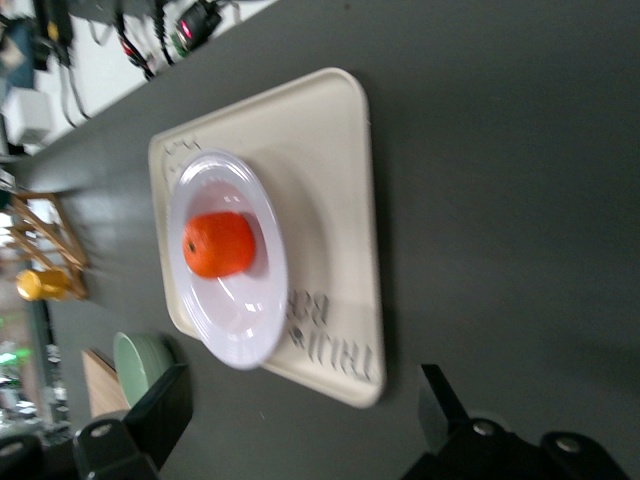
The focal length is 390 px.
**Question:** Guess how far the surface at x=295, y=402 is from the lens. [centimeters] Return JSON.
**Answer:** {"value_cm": 39.7}

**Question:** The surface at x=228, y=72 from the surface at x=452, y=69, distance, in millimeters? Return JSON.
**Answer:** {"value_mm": 252}

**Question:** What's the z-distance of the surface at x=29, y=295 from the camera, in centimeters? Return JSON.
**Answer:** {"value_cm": 87.5}

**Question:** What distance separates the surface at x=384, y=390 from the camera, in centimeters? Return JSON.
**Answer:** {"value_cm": 31.1}

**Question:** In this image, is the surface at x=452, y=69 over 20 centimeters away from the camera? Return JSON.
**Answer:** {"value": true}

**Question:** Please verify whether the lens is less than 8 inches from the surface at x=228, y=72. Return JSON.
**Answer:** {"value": false}

